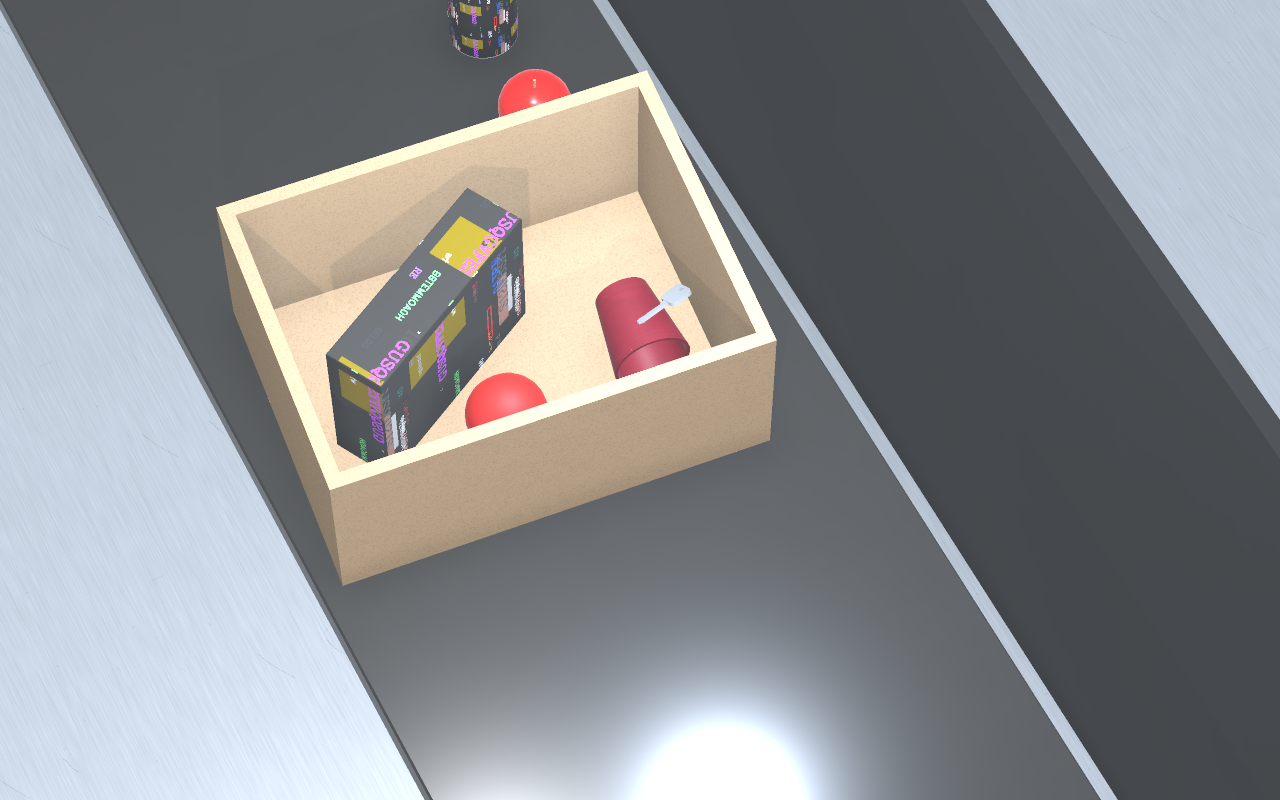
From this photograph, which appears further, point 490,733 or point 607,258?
point 607,258

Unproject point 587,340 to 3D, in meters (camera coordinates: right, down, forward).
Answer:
(-0.047, -0.053, 3.408)

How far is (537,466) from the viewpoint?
3.239m

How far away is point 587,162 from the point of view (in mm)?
3418

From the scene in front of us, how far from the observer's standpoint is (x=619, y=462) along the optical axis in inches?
129.47

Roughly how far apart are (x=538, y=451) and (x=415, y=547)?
149 millimetres

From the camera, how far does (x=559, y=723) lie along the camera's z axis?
3219 millimetres

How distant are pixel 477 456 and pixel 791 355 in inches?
14.20

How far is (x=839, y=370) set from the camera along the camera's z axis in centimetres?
414.4

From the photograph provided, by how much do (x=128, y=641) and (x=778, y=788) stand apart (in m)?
1.022

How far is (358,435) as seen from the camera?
10.854 feet

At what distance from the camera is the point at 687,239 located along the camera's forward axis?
335.6cm

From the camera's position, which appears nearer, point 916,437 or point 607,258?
point 607,258

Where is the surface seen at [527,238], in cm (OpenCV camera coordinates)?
(-10.3, -14.7, 346.4)

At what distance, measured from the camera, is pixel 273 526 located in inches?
159.17

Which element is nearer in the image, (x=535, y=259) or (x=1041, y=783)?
(x=1041, y=783)

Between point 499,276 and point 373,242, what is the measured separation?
14.4 centimetres
